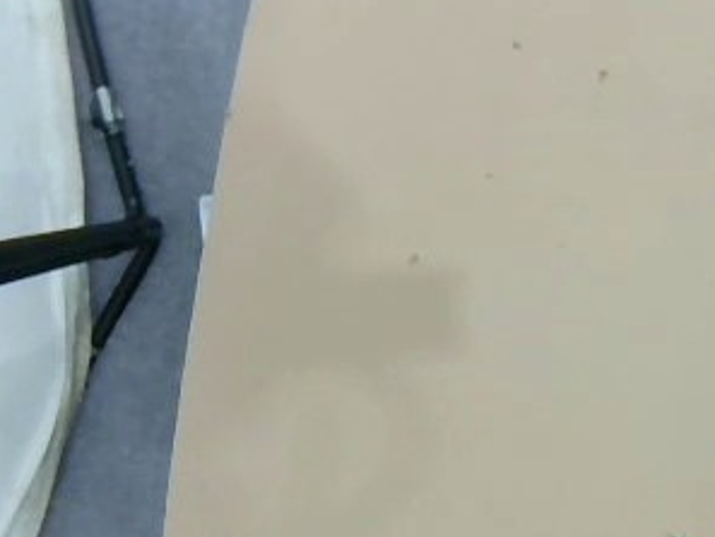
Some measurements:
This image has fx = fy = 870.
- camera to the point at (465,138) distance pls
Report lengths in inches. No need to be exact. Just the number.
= 12
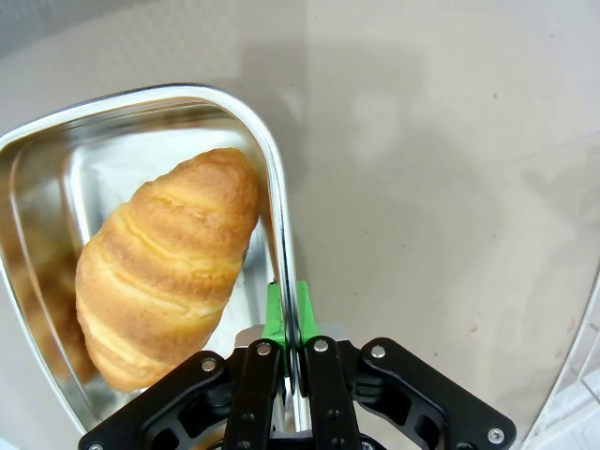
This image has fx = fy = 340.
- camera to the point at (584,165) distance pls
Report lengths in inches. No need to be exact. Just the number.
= 5
